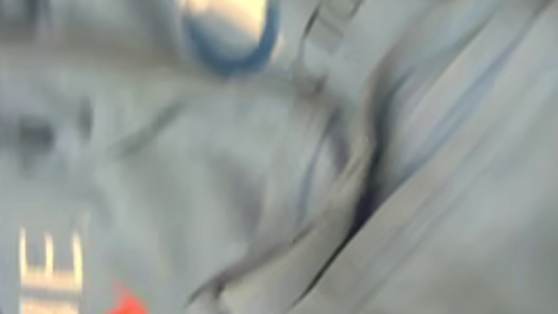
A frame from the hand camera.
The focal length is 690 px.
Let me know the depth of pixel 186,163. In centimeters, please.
29 centimeters
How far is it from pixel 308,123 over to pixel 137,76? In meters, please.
0.08 meters
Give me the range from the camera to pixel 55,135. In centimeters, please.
31 centimeters
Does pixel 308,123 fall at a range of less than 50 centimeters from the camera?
Yes
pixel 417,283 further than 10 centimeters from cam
Yes
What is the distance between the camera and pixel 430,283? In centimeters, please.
23 centimeters
